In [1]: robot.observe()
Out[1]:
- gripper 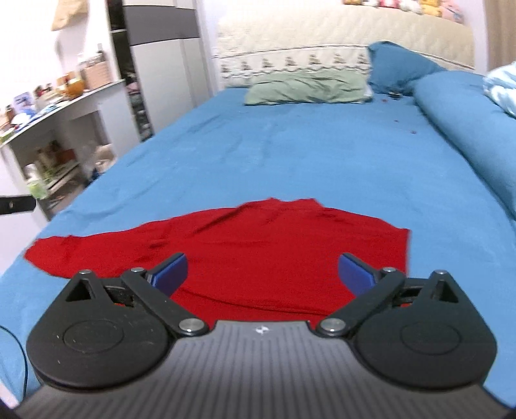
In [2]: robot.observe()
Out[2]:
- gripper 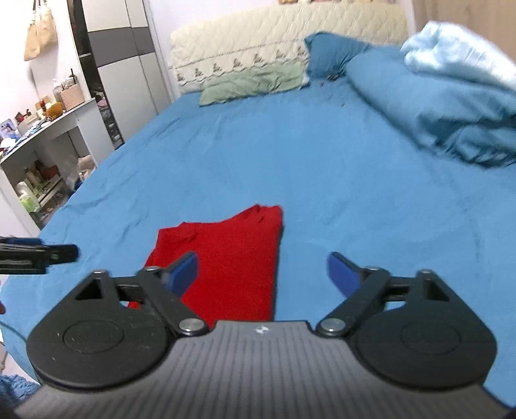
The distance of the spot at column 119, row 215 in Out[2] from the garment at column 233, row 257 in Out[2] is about thirty-nine centimetres.
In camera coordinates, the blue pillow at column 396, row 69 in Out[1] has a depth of one hundred three centimetres.
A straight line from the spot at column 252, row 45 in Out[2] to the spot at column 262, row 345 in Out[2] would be one hundred eighty-three centimetres long.
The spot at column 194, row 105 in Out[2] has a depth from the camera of one hundred thirty-six centimetres.
